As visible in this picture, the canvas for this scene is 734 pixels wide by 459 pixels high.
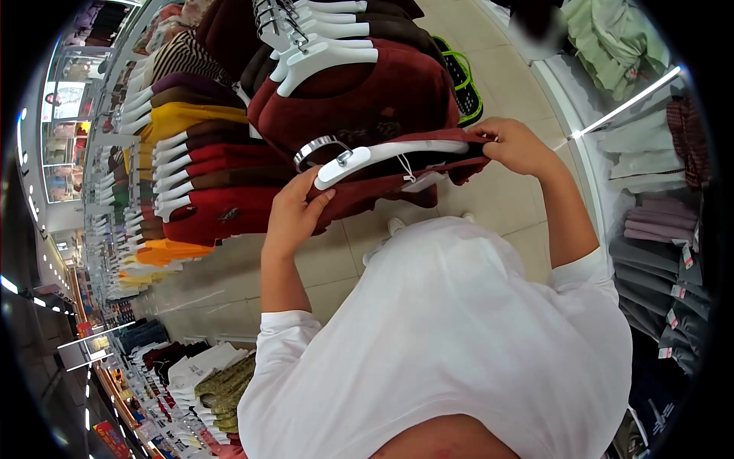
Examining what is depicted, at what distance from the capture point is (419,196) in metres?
0.74

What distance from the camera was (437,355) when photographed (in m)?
0.18

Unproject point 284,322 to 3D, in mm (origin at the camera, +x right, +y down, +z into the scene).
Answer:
(-125, 139, 354)

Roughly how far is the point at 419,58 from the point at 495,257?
333 mm

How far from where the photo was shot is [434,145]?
315mm

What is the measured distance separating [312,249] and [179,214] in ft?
3.30

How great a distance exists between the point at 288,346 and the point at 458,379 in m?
0.24

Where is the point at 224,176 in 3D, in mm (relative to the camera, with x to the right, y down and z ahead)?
(-331, -149, 492)

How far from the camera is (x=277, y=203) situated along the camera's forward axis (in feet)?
1.05

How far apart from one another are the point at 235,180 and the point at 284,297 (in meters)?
0.34

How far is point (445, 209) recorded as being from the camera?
1258 millimetres

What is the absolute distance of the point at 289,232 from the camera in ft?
1.03

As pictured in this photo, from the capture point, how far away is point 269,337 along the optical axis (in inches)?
13.21

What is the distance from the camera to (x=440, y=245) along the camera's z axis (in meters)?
0.31

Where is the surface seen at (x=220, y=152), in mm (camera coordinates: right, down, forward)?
(-357, -218, 498)

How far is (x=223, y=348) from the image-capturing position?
4.444 feet
